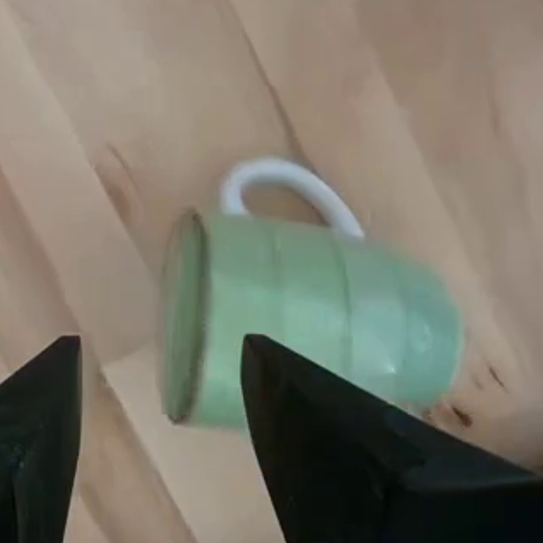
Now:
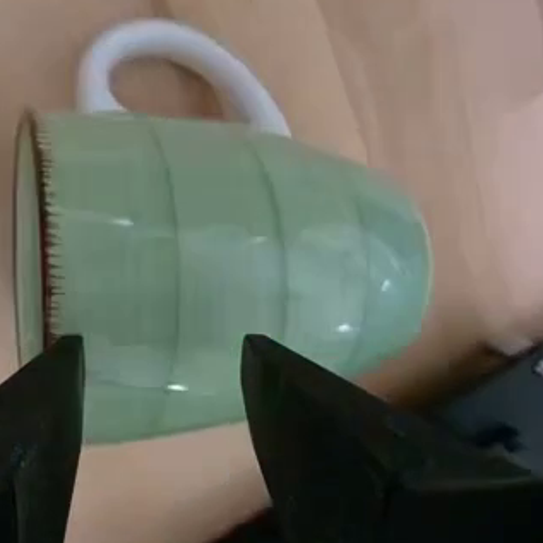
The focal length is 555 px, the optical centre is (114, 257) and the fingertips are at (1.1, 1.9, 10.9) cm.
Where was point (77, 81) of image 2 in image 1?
[220, 194]
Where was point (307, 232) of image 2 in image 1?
[366, 302]
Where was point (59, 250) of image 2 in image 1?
[213, 293]
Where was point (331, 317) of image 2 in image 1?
[379, 361]
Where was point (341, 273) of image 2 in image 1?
[388, 332]
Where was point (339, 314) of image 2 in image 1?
[385, 360]
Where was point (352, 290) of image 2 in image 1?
[395, 345]
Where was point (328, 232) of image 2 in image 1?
[379, 304]
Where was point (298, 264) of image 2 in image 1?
[358, 323]
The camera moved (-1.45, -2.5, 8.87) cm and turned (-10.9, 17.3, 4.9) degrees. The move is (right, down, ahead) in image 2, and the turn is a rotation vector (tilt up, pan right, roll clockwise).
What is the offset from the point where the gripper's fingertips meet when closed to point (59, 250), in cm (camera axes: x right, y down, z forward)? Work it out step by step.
Match in image 1: (213, 293)
Lens distortion: small
With the camera's turn undone = (213, 293) rotated by (10.9, -17.3, -4.9) degrees = (42, 185)
Disparity in y = 185 − 250 = -65 px
Pixels from centre = 185 − 257 = -72 px
Depth = (focal length × move down − pixels from centre × move ahead) / disparity = (555 × (-2.5) − (-72) × 8.87) / (-65) = (-1387.5 − (-638.64)) / (-65) = -748.86 / (-65) = 11.5 cm
Right of the camera = (x − centre x) × depth / focal length = (59 − 114) × 11.5 / 555 = -1.1 cm
Down from the camera = (y − centre y) × depth / focal length = (250 − 257) × 11.5 / 555 = -0.1 cm
Offset = (right, down, depth) − fingertips = (-1.1, -0.1, 11.5) − (1.1, 1.9, 10.9) = (-2.2, -2.0, 0.6) cm
Would the fingertips close on that exact spot? maybe
